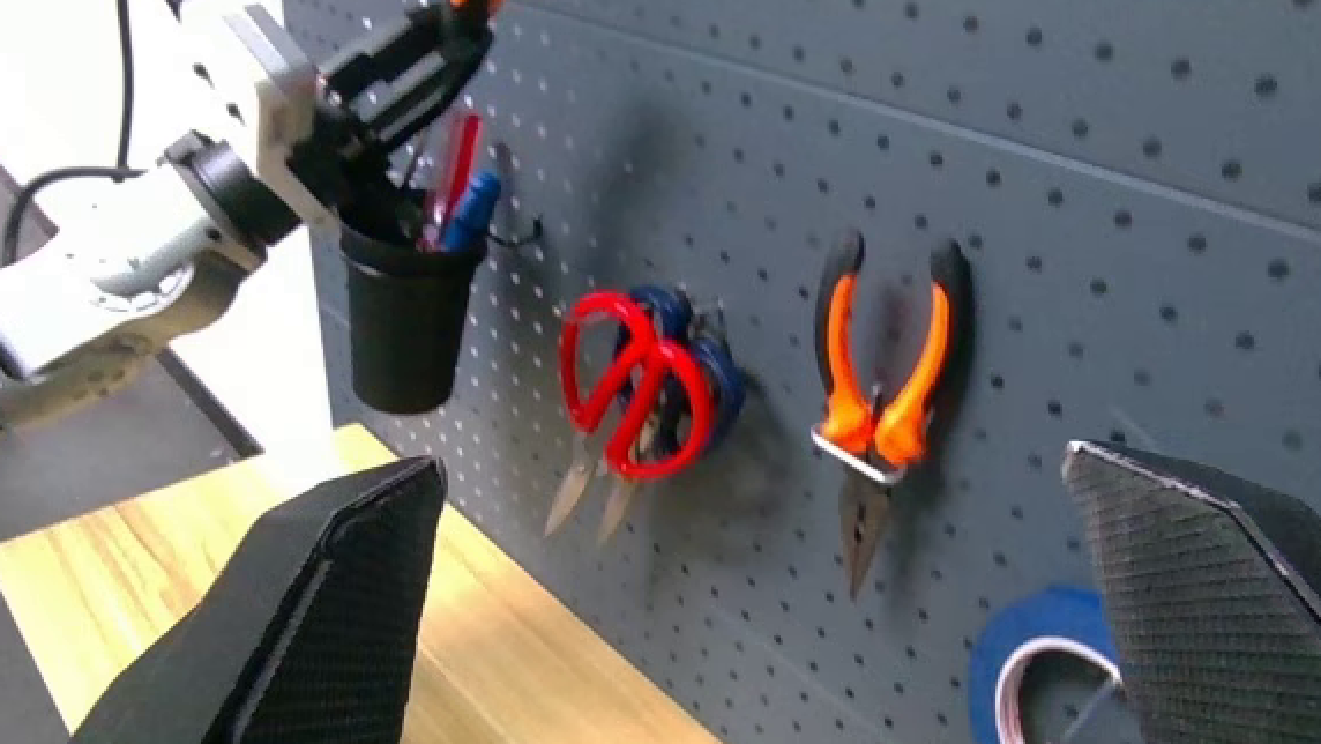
- Looking at the black cup near (405, 294), how wide is it? Reply in plain English.
- The true width of the black cup near (405, 294) is 61 millimeters.
- Quick one: depth of the orange-and-black-handled pliers near (878, 440)? Reply in plain English.
- The orange-and-black-handled pliers near (878, 440) is at a depth of 368 millimeters.
